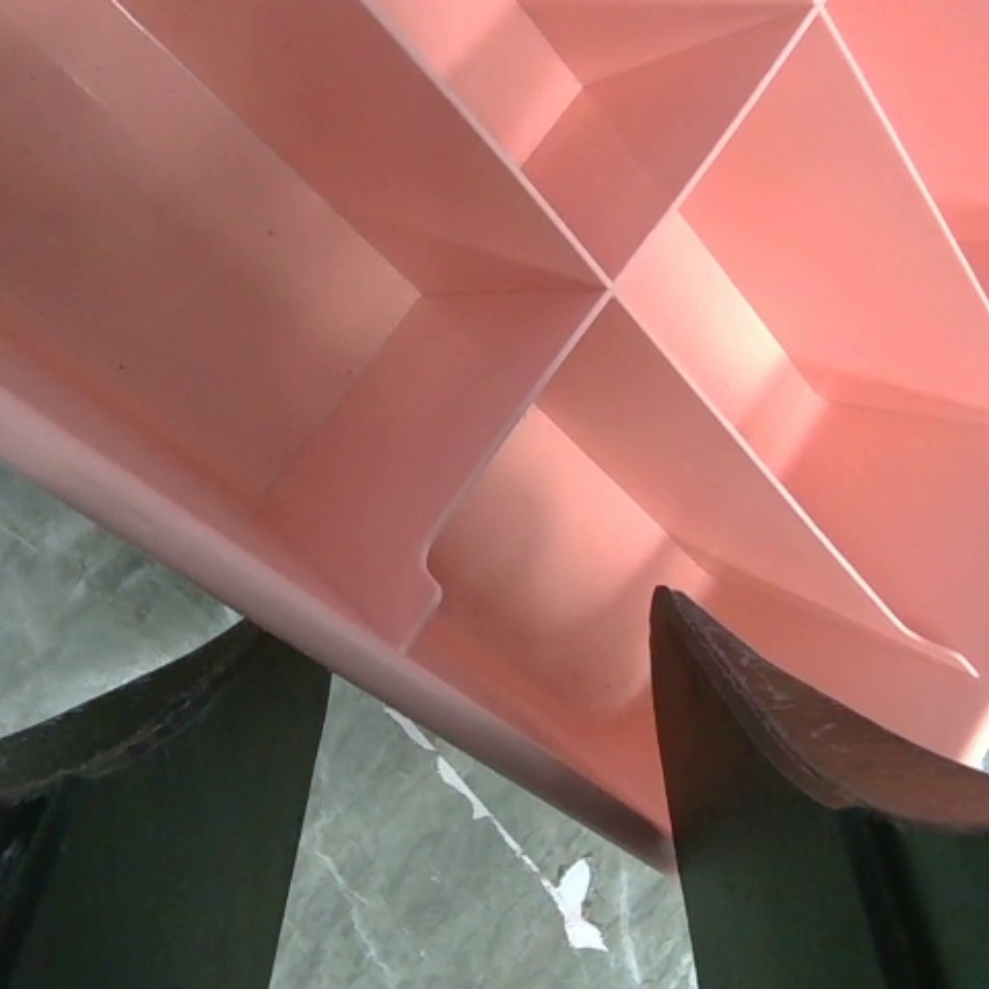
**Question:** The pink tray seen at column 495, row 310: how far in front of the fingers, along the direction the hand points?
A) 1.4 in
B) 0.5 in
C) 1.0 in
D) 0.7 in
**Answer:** A

